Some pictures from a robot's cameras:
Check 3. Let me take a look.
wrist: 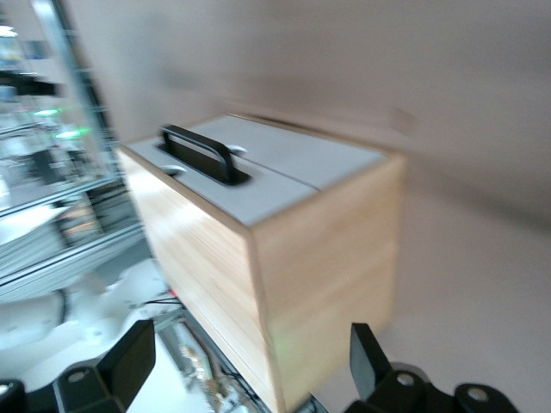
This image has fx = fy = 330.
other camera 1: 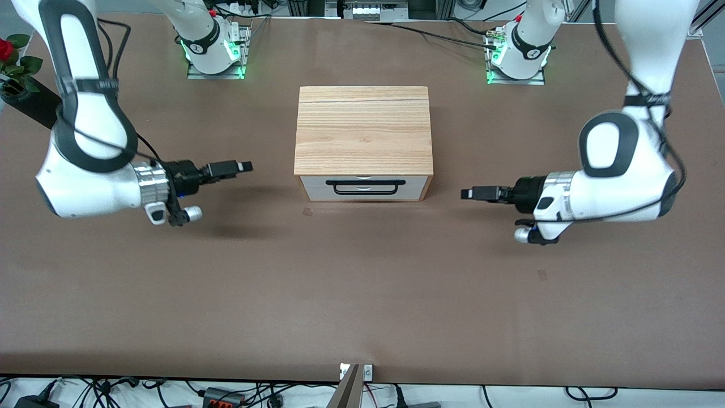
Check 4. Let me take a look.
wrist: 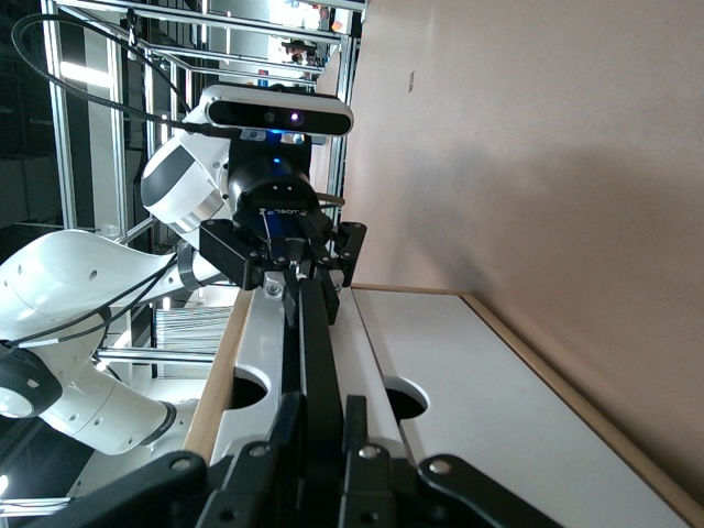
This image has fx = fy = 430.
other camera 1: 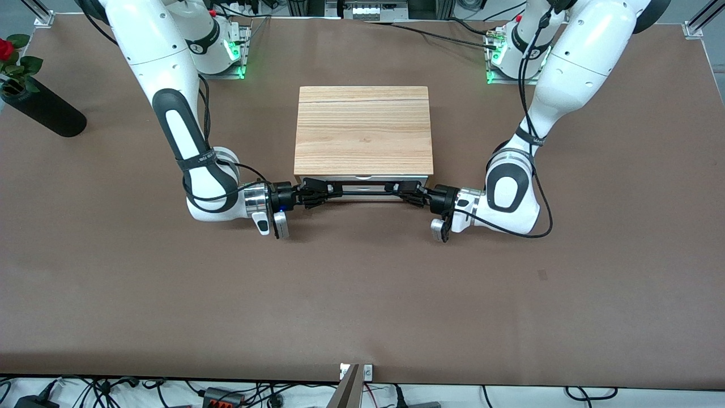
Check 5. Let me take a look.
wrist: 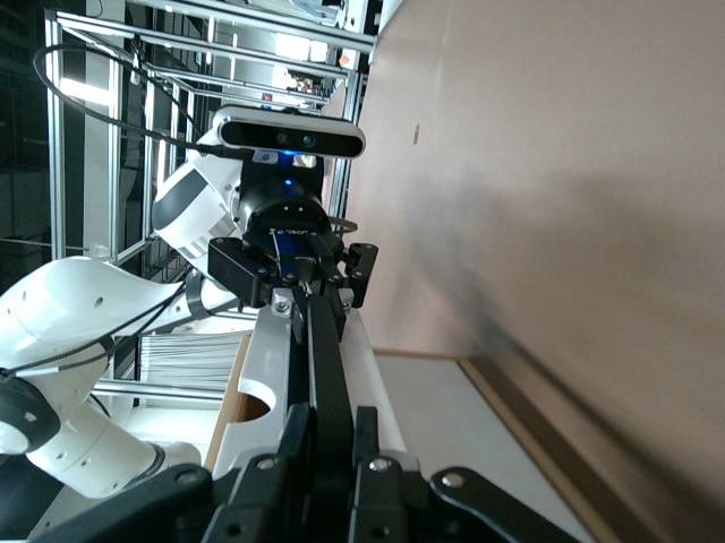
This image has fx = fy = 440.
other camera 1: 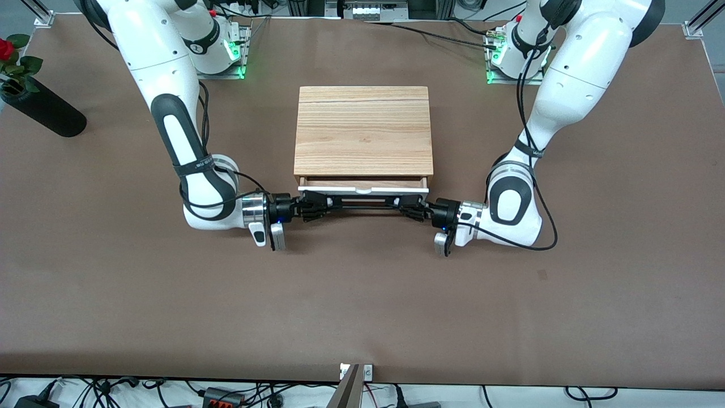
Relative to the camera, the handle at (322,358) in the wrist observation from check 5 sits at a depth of 7.2 inches.
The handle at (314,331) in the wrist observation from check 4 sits 7.5 inches from the camera.
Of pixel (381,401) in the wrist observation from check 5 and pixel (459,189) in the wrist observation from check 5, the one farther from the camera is pixel (459,189) in the wrist observation from check 5.
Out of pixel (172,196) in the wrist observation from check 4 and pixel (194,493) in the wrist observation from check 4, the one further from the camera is pixel (172,196) in the wrist observation from check 4.
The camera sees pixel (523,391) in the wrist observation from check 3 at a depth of 13.6 inches.
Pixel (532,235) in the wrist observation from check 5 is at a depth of 12.7 inches.
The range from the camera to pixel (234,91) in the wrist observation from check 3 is 21.5 inches.
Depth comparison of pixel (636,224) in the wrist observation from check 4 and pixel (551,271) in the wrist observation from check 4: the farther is pixel (551,271) in the wrist observation from check 4.
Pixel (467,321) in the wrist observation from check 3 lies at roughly 14.4 inches from the camera.
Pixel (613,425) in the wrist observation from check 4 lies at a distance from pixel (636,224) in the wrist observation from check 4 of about 3.9 inches.
